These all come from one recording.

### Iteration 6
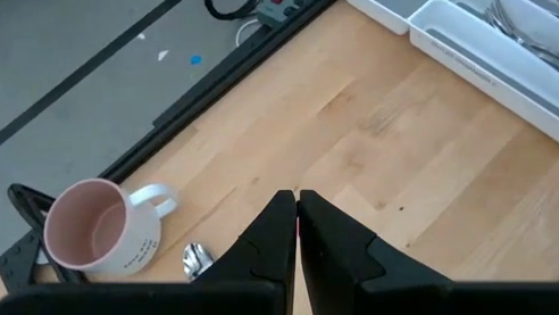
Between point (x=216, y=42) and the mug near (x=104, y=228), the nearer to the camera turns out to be the mug near (x=104, y=228).
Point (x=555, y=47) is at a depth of 0.46 m.
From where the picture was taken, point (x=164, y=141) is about 0.49 m away.
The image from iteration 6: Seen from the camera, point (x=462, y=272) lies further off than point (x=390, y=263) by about 0.33 m.
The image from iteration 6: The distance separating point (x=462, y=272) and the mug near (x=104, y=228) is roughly 0.41 m.

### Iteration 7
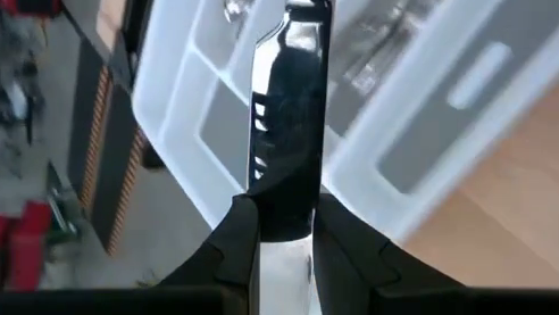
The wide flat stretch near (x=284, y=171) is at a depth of 0.10 m.
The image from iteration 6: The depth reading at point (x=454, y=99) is 0.46 m.

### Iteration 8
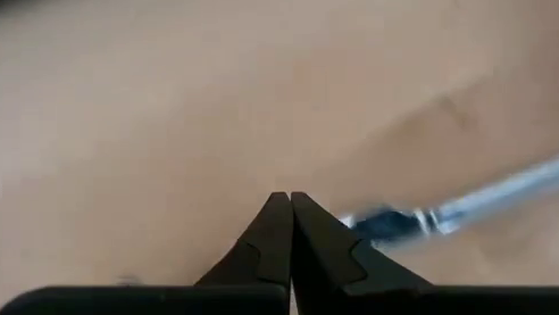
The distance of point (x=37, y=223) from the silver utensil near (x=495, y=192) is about 0.19 m.
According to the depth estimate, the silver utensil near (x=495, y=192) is 0.17 m from the camera.
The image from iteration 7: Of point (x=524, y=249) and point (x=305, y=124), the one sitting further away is point (x=524, y=249).
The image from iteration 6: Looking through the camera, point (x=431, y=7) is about 0.47 m away.
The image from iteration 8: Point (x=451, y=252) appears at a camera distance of 0.16 m.
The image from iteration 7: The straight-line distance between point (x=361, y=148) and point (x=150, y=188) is 2.29 m.
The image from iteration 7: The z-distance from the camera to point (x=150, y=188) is 2.35 m.
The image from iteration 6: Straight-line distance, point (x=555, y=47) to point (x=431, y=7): 0.15 m.
